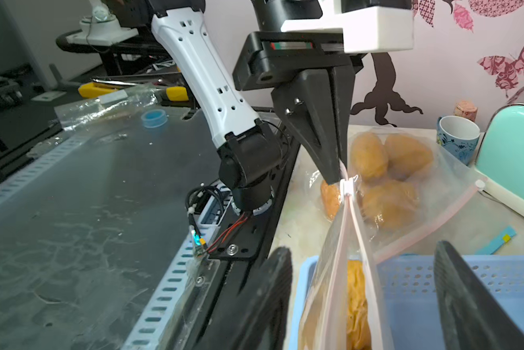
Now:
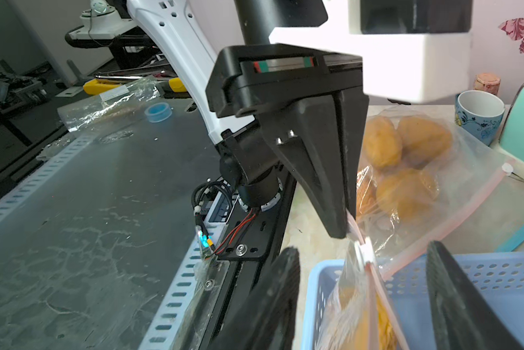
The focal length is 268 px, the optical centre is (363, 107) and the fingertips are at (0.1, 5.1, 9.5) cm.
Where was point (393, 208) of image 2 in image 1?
[378, 211]
